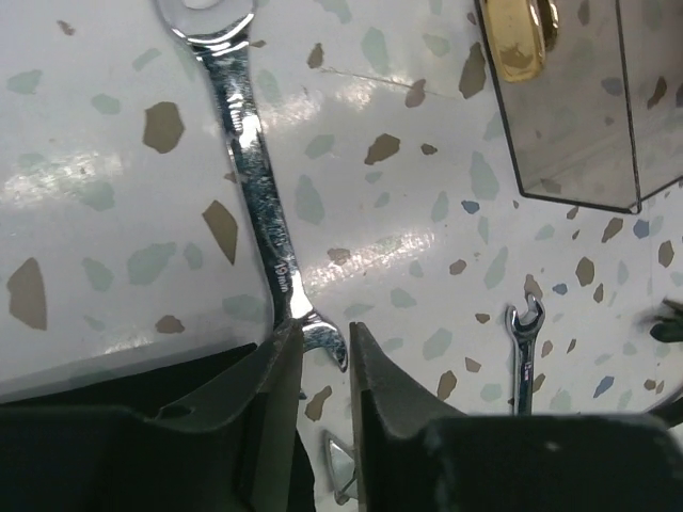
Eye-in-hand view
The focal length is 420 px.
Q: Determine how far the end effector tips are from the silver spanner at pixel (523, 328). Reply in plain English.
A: Looks like 13.9 centimetres.
